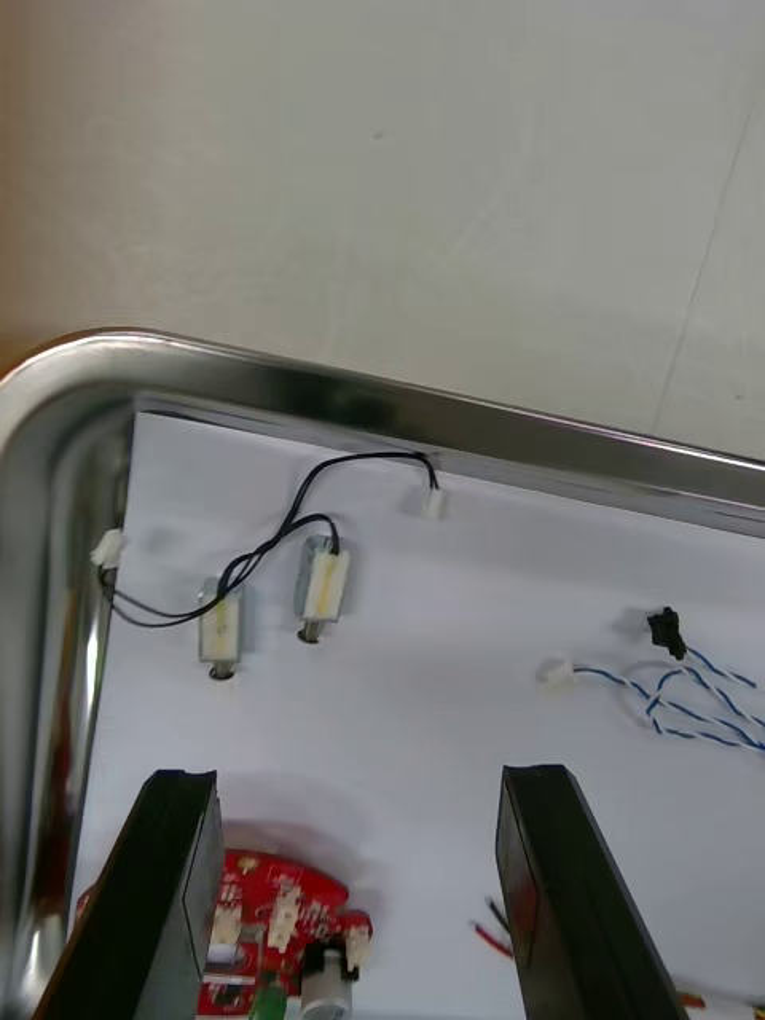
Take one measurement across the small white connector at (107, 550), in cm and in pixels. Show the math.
Real size ≈ 1.1 cm
Opposite edges: (100, 568), (116, 529)
Size in the image = √((116 − 100)² + (568 − 529)²) = 42 px
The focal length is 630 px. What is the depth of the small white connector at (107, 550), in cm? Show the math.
Depth = focal length × real size / size in the image = 630 × 1.1 / 42 = 16.5 cm
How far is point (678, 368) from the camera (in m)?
0.171
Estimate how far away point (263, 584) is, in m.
0.173
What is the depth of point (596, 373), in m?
0.169
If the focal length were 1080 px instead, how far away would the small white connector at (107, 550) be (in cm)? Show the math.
Depth = focal length × real size / size in the image = 1080 × 1.1 / 42 = 28.3 cm
